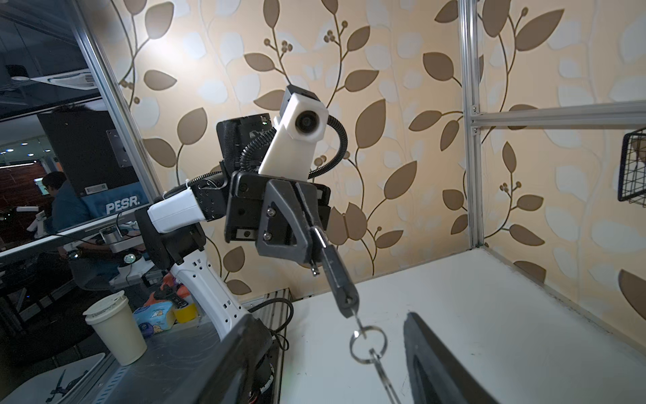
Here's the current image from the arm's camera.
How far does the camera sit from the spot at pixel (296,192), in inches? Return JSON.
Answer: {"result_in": 8.0}
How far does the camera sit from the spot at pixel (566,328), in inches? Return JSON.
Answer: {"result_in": 19.5}
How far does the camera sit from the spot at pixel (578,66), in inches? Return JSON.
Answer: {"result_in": 17.8}
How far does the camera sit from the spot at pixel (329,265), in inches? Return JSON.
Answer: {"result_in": 5.2}
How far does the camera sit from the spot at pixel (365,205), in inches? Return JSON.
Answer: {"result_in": 31.4}
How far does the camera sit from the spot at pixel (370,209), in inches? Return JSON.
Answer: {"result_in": 31.6}
